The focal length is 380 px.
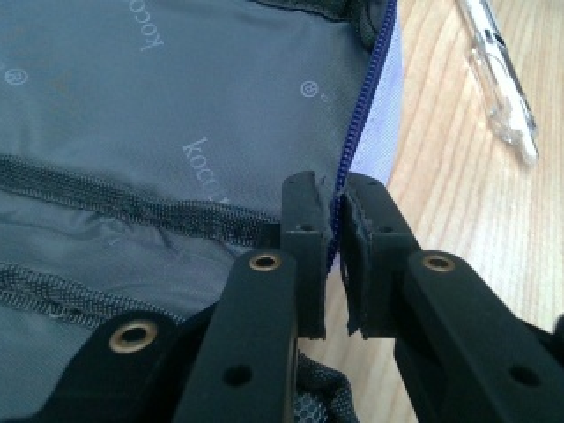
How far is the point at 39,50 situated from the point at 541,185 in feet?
0.62

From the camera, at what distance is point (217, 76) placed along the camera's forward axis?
131 millimetres

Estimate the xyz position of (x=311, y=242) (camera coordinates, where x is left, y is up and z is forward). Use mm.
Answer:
(-6, -7, 81)

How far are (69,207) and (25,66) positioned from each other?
50 mm

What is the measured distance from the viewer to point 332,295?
109 mm

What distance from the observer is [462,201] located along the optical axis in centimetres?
14.4

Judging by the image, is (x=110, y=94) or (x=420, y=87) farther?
(x=420, y=87)

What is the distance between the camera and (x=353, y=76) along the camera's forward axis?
137mm

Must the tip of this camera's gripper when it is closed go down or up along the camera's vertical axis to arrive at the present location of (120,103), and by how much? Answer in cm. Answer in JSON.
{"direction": "up", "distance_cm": 3.6}

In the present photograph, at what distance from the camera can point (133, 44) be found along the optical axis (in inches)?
5.20

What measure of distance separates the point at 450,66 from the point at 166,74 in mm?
123

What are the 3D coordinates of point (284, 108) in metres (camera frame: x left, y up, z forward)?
(-0.001, 0.035, 0.129)

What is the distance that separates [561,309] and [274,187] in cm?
11.4

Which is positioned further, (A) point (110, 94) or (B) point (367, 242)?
(A) point (110, 94)

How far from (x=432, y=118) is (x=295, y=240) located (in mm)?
106

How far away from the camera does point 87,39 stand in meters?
0.13

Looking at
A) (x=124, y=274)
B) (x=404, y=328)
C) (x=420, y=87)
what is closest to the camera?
(x=404, y=328)

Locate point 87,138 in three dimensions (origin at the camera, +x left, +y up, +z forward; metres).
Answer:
(0.056, 0.021, 0.114)

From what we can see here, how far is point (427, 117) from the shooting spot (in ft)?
0.51

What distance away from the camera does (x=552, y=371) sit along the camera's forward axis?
0.159 ft

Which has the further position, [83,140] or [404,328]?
[83,140]

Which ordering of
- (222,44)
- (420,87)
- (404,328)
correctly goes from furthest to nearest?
(420,87)
(222,44)
(404,328)

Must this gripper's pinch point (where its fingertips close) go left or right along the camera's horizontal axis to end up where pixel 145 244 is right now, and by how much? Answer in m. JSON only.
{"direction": "left", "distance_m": 0.054}

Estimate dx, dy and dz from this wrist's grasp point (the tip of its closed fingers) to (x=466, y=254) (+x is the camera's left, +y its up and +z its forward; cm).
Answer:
(-5.1, -1.4, 2.5)

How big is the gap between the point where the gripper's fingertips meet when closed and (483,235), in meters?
0.07

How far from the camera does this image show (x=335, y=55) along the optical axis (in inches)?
5.53

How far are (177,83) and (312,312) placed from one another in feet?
0.29
